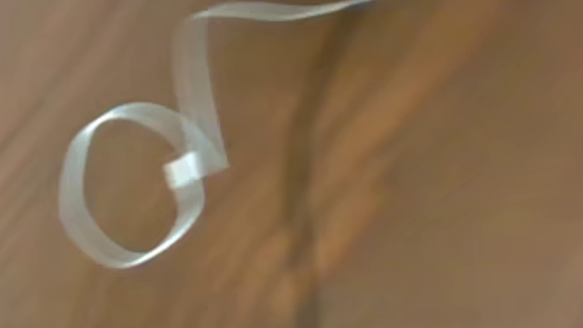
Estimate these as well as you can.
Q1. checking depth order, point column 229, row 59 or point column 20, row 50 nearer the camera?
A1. Point column 229, row 59

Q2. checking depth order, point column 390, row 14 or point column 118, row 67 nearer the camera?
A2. Point column 390, row 14

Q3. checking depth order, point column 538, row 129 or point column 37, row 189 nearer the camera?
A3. Point column 538, row 129

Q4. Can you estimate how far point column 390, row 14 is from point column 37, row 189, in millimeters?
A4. Approximately 270 mm

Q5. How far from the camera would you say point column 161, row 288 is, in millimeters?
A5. Approximately 358 mm

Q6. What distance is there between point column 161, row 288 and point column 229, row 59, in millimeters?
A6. Approximately 153 mm

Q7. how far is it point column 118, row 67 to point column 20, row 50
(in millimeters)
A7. Approximately 96 mm

